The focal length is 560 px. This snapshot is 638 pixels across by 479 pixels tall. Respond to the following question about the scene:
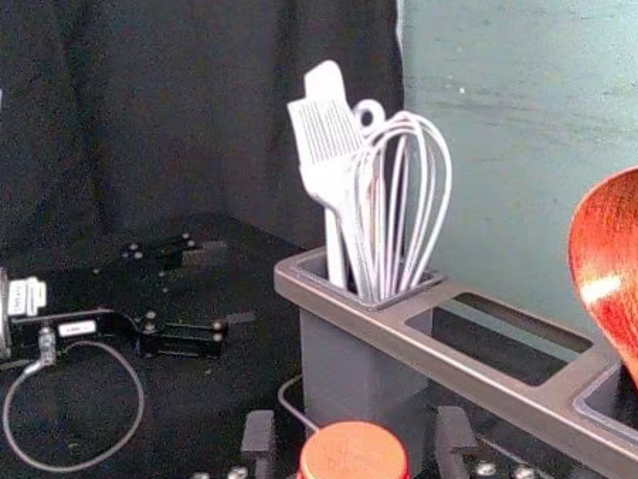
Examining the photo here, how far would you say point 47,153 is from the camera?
71.4cm

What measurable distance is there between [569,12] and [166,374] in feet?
2.073

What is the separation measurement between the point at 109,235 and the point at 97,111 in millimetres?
176

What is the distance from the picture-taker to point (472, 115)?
2.731ft

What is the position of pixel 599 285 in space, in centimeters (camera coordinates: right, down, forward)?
(10.4, 1.7, 20.6)

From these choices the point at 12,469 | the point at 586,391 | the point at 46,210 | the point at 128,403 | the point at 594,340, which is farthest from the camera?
the point at 46,210

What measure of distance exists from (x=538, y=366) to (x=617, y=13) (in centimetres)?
59.8

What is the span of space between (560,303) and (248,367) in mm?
523

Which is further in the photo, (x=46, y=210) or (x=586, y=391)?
(x=46, y=210)

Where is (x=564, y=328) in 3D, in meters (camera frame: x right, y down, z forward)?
(0.102, 0.037, 0.231)

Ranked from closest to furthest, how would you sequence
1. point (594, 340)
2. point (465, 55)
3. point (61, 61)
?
1. point (594, 340)
2. point (61, 61)
3. point (465, 55)

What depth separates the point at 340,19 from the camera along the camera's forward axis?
32.94 inches

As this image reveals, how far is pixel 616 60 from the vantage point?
66.4 centimetres

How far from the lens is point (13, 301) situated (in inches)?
13.46

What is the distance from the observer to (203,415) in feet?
1.413

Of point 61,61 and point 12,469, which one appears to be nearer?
point 12,469

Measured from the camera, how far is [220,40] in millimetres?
787

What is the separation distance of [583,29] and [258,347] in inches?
21.67

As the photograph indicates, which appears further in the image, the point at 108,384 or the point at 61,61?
the point at 61,61

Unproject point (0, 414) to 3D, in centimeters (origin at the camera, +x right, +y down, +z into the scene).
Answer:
(-24.8, 13.7, 43.5)

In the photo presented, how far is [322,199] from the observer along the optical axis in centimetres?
26.6

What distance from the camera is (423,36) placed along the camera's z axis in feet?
2.809

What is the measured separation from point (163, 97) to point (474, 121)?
45.5 centimetres
